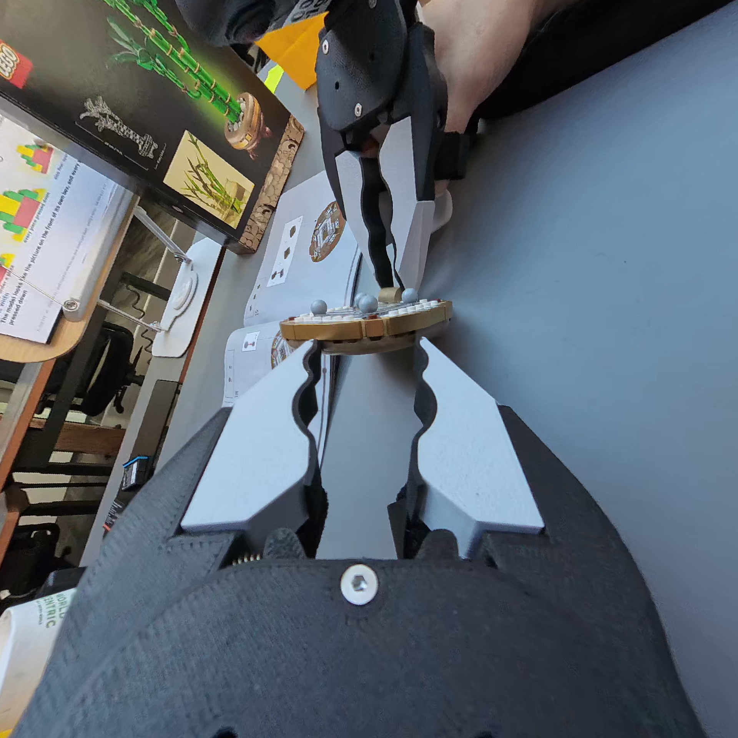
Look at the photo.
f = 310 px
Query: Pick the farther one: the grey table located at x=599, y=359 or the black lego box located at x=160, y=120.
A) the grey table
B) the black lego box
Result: B
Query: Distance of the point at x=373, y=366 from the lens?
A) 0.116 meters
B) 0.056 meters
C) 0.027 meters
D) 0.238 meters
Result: D
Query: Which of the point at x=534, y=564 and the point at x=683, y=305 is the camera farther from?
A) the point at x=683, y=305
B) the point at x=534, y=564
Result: A
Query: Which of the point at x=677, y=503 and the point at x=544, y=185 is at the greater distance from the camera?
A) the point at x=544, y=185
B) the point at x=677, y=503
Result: A
